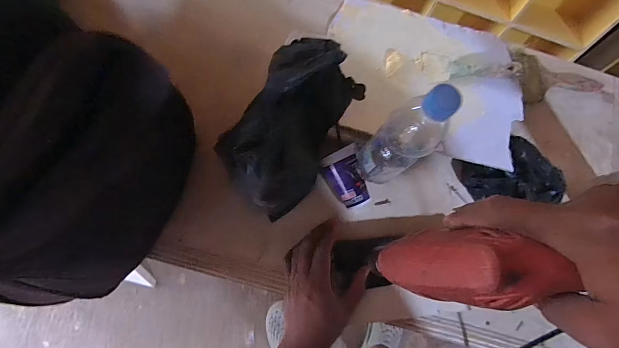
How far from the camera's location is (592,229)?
18.0 cm

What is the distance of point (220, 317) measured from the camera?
1320mm

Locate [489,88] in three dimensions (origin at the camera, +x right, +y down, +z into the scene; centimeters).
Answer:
(30.5, -14.5, 57.1)

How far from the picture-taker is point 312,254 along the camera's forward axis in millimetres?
443

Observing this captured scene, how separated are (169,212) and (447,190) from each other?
0.435 meters

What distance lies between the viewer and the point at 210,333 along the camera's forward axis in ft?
4.288

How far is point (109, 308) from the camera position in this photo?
128.7cm

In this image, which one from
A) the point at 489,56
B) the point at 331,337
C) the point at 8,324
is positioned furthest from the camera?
the point at 8,324

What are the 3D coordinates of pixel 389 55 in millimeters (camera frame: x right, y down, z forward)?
(139, -207, 586)

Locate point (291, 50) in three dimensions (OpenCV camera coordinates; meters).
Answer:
(-0.019, -0.131, 0.358)

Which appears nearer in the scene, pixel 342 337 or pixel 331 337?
pixel 331 337

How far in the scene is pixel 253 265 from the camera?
0.496 m

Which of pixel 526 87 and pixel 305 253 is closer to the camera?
pixel 305 253

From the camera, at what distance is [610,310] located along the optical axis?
0.175 meters

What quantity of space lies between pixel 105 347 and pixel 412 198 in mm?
1331

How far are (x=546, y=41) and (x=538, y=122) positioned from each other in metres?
1.097

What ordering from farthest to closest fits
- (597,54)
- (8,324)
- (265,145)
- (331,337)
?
(597,54)
(8,324)
(331,337)
(265,145)

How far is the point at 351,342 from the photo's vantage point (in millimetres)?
1368

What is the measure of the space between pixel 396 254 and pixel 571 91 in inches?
23.01

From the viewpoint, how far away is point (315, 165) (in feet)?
1.639

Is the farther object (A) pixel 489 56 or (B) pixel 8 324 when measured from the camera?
(B) pixel 8 324

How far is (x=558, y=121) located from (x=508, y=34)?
1034 millimetres

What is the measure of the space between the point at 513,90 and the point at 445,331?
40.8 centimetres
